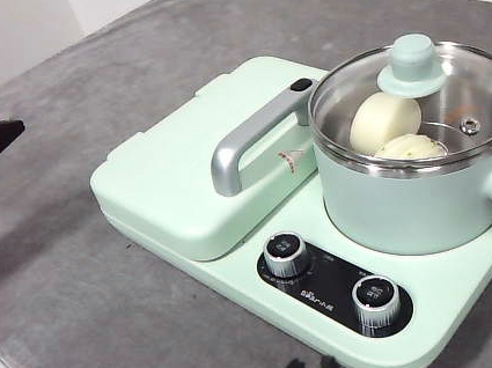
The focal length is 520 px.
The breadth of the smooth cream loaf-shaped bun at (384, 118) is about 39 millimeters.
From the image, the width of the knob at (286, 255) is estimated at 33 millimeters.
The length of the smooth cream loaf-shaped bun at (384, 118) is about 57 millimeters.
From the viewpoint of this photo, the smooth cream loaf-shaped bun at (384, 118) is 409 millimeters away.
